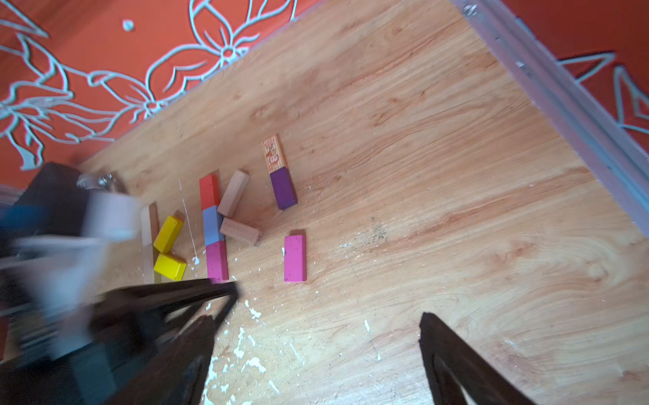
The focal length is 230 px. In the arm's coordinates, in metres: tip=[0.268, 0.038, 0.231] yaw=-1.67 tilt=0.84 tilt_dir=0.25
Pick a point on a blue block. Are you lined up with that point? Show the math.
Blue block: at (213, 226)
Spot straight below the gripper: (379, 292)
Offset right in the image ≈ -0.268 m
Offset up in the image ≈ 0.093 m
Image right, in the arm's axes = (cos(yaw), sin(yaw)) = (cos(-1.67), sin(-1.67)) = (-0.099, -0.995)
Image up, in the arm's axes = (-sin(yaw), cos(yaw)) = (0.995, -0.099)
Move = offset right · image right + offset up · image up = -0.268 · (-0.099, -0.995) + 0.093 · (0.995, -0.099) = (0.119, 0.257) m
Goal = tip + move = (0.268, 0.038) + (0.119, 0.257) = (0.387, 0.295) m
Distance to move = √(0.119² + 0.257²) = 0.283 m
Lined up (within 0.02 m)? 0.283 ≥ 0.02, so no
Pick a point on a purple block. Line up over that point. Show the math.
Purple block: at (284, 188)
Spot straight below the gripper: (379, 292)
Offset right in the image ≈ -0.134 m
Offset up in the image ≈ 0.143 m
Image right, in the arm's axes = (cos(yaw), sin(yaw)) = (cos(-1.67), sin(-1.67)) = (-0.099, -0.995)
Image up, in the arm's axes = (-sin(yaw), cos(yaw)) = (0.995, -0.099)
Move = offset right · image right + offset up · image up = -0.134 · (-0.099, -0.995) + 0.143 · (0.995, -0.099) = (0.156, 0.119) m
Goal = tip + move = (0.268, 0.038) + (0.156, 0.119) = (0.424, 0.157) m
Distance to move = √(0.156² + 0.119²) = 0.196 m
Lined up already (within 0.02 m)? 0.196 ≥ 0.02, so no
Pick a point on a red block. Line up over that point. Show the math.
Red block: at (208, 191)
Spot straight below the gripper: (379, 292)
Offset right in the image ≈ -0.289 m
Offset up in the image ≈ 0.154 m
Image right, in the arm's axes = (cos(yaw), sin(yaw)) = (cos(-1.67), sin(-1.67)) = (-0.099, -0.995)
Image up, in the arm's axes = (-sin(yaw), cos(yaw)) = (0.995, -0.099)
Move = offset right · image right + offset up · image up = -0.289 · (-0.099, -0.995) + 0.154 · (0.995, -0.099) = (0.182, 0.272) m
Goal = tip + move = (0.268, 0.038) + (0.182, 0.272) = (0.450, 0.310) m
Distance to move = √(0.182² + 0.272²) = 0.327 m
Lined up already (within 0.02 m)? 0.327 ≥ 0.02, so no
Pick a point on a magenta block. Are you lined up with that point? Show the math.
Magenta block: at (217, 260)
Spot straight below the gripper: (379, 292)
Offset right in the image ≈ -0.252 m
Offset up in the image ≈ 0.040 m
Image right, in the arm's axes = (cos(yaw), sin(yaw)) = (cos(-1.67), sin(-1.67)) = (-0.099, -0.995)
Image up, in the arm's axes = (-sin(yaw), cos(yaw)) = (0.995, -0.099)
Move = offset right · image right + offset up · image up = -0.252 · (-0.099, -0.995) + 0.040 · (0.995, -0.099) = (0.065, 0.247) m
Goal = tip + move = (0.268, 0.038) + (0.065, 0.247) = (0.333, 0.285) m
Distance to move = √(0.065² + 0.247²) = 0.255 m
Lined up (within 0.02 m)? 0.255 ≥ 0.02, so no
